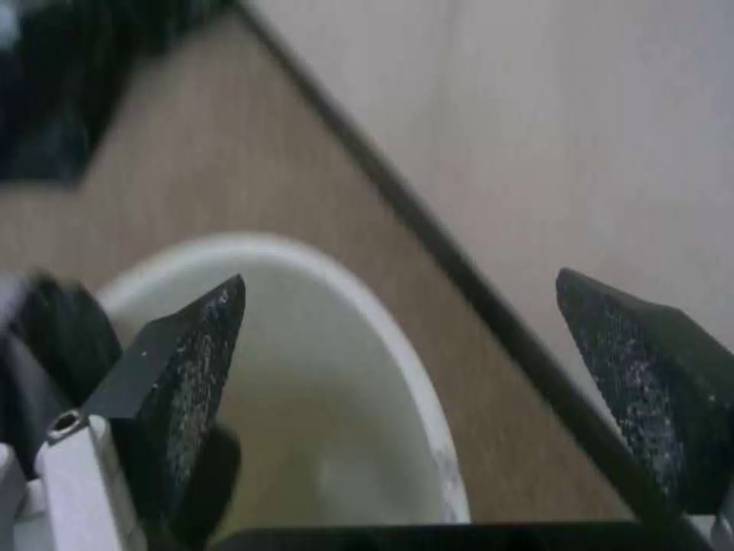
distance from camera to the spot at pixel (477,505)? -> approx. 38.9 cm
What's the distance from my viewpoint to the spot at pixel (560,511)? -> approx. 37.3 cm
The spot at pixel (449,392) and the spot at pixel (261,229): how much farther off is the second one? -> approx. 10.5 cm
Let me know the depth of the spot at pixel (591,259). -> approx. 27.0 cm
